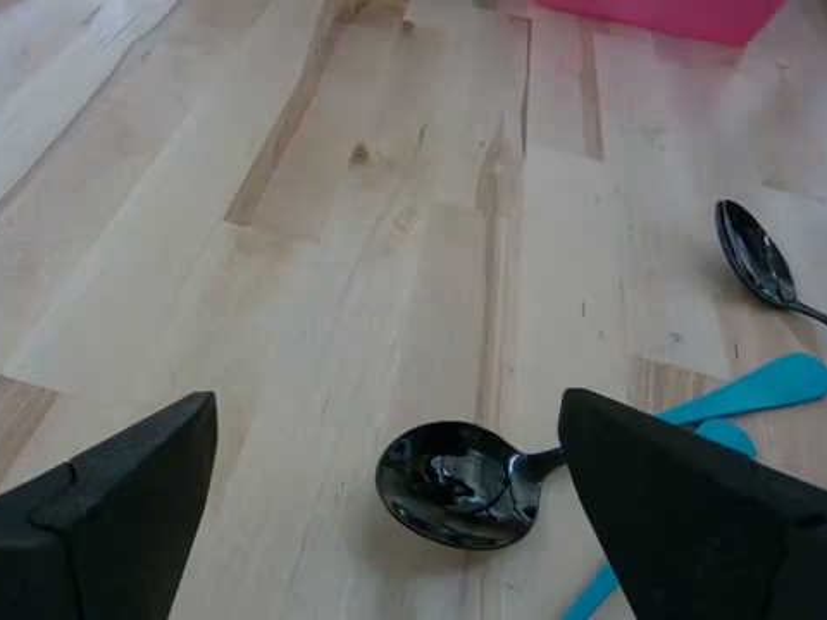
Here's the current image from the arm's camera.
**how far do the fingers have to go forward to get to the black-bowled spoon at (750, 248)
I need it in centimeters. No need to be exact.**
15 cm

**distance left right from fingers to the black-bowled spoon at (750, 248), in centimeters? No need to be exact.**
Right: 17 cm

